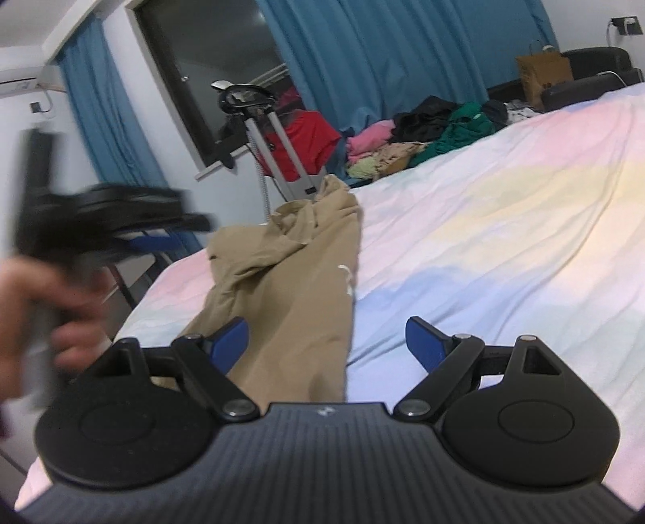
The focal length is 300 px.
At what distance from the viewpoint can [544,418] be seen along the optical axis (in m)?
0.05

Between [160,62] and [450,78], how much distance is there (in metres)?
1.83

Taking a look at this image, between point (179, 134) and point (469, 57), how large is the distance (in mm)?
1769

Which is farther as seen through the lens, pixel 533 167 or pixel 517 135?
pixel 517 135

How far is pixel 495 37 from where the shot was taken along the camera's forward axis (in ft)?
3.77

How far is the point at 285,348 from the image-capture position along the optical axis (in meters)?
0.26

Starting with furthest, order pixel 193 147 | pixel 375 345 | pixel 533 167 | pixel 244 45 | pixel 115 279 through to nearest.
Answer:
pixel 193 147 > pixel 244 45 > pixel 115 279 > pixel 533 167 > pixel 375 345

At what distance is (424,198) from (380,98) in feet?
4.00

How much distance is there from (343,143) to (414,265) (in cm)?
123.4

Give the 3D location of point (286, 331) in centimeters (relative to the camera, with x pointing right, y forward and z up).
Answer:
(-3.8, 27.4, -7.6)

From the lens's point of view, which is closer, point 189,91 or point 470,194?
point 470,194

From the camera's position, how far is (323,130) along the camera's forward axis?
124.6 cm

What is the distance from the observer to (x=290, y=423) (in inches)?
2.12

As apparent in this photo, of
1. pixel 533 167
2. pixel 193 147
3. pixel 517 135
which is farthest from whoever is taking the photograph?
pixel 193 147

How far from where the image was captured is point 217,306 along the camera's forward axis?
32.3 centimetres

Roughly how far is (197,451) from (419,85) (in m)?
1.71

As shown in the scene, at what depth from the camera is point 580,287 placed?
171 mm

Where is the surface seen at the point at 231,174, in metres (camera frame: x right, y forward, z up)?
(-0.580, 1.728, 0.469)

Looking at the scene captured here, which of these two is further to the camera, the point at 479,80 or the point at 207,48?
the point at 207,48

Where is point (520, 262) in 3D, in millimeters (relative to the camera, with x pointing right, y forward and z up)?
(176, 231, -11)

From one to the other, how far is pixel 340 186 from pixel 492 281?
0.29 metres

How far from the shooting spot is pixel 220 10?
135.5cm

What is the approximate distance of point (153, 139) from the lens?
1650mm
